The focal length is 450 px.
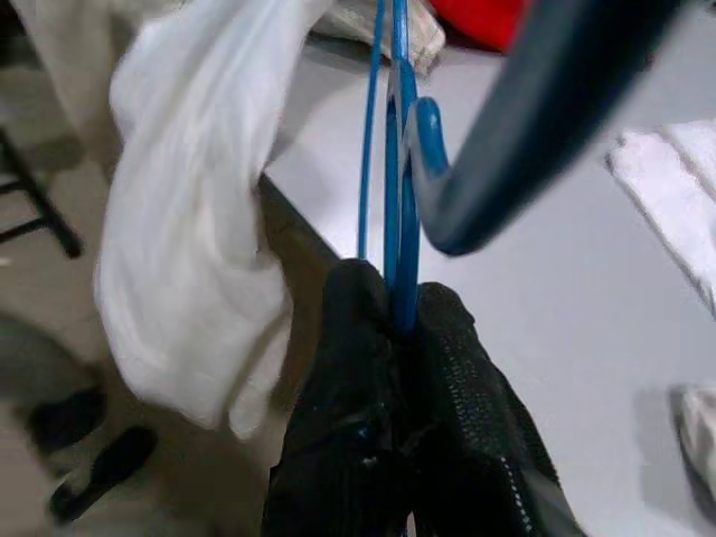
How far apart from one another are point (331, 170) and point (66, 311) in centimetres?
87.3

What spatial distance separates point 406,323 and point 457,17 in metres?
0.394

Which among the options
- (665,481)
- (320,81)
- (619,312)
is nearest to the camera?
(665,481)

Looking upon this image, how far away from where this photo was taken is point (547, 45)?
47mm

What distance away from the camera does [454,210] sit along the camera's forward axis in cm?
6.0

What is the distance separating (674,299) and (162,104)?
367mm

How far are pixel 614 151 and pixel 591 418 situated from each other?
0.232 metres

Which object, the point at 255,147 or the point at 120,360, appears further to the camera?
the point at 120,360

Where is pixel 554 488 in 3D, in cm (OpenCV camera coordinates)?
(2.5, 2.8, 5.6)

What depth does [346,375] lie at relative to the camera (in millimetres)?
62

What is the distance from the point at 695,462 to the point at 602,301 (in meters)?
0.094

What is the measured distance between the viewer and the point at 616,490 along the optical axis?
0.684 feet

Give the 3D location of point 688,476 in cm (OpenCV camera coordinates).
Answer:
(16.2, 10.3, 21.8)

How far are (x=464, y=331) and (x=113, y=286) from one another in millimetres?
359

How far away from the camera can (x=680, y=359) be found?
0.260 meters

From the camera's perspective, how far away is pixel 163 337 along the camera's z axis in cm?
37.0

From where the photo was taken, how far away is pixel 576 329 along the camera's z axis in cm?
25.8

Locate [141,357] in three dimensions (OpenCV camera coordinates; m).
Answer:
(-0.183, 0.078, 0.379)

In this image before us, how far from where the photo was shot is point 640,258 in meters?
0.303

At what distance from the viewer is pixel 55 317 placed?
2.995 ft

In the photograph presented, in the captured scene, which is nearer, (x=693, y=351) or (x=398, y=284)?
(x=398, y=284)

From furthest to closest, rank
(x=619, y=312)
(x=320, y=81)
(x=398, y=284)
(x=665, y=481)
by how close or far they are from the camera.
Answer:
(x=320, y=81) > (x=619, y=312) > (x=665, y=481) > (x=398, y=284)
